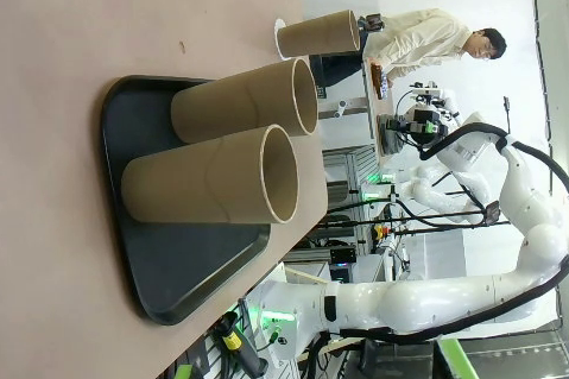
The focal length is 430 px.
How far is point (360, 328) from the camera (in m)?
0.902
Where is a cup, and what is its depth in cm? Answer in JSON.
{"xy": [233, 178], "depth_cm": 33.8}
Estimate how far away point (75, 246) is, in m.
0.329
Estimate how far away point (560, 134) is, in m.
3.606
